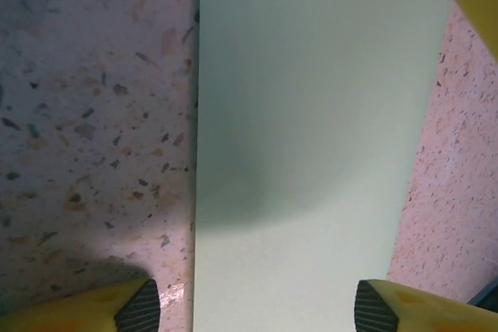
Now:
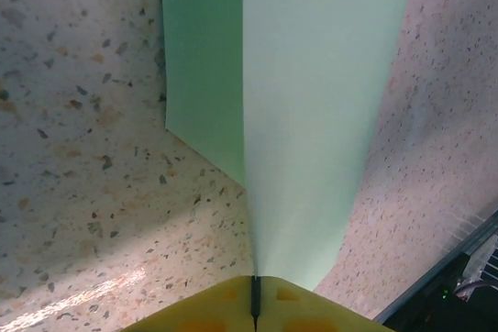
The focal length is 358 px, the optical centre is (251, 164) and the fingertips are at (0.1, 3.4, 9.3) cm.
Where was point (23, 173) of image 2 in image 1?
[92, 261]
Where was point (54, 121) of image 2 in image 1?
[119, 212]
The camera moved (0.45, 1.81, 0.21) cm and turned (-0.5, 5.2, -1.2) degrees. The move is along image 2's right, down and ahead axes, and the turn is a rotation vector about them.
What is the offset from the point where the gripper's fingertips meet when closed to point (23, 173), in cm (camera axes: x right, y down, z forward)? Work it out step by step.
Match in image 1: (92, 261)
Lens distortion: small
With the camera's turn undone = (92, 261) rotated by (0.5, -5.2, 1.2) degrees = (50, 258)
Shift in y = 258 - 173 = 85 px
Pixels from centre = 258 - 164 = 94 px
Depth = (focal length * move down - pixels from centre * move ahead) / shift = (358 * 1.81 - 94 * 0.21) / 85 = (647.98 - 19.74) / 85 = 628.24 / 85 = 7.4 cm
Right of the camera = (x - centre x) * depth / focal length = (23 - 251) * 7.4 / 358 = -4.7 cm
Down from the camera = (y - centre y) * depth / focal length = (173 - 164) * 7.4 / 358 = 0.2 cm
From the fingertips = (right, down, depth) - fingertips = (-4.7, 0.2, 7.4) - (0.1, 3.4, 9.3) = (-4.8, -3.2, -1.9) cm
Between the fingers? no
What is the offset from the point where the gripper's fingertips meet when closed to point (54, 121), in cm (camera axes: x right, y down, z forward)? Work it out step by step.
Match in image 1: (119, 212)
Lens distortion: small
With the camera's turn undone = (119, 212) rotated by (0.5, -5.2, 1.2) degrees = (80, 207)
Shift in y = 207 - 121 = 86 px
Pixels from centre = 207 - 164 = 43 px
Depth = (focal length * move down - pixels from centre * move ahead) / shift = (358 * 1.81 - 43 * 0.21) / 86 = (647.98 - 9.03) / 86 = 638.95 / 86 = 7.4 cm
Right of the camera = (x - centre x) * depth / focal length = (54 - 251) * 7.4 / 358 = -4.1 cm
Down from the camera = (y - centre y) * depth / focal length = (121 - 164) * 7.4 / 358 = -0.9 cm
From the fingertips = (right, down, depth) - fingertips = (-4.1, -0.9, 7.4) - (0.1, 3.4, 9.3) = (-4.2, -4.3, -1.9) cm
Between the fingers? no
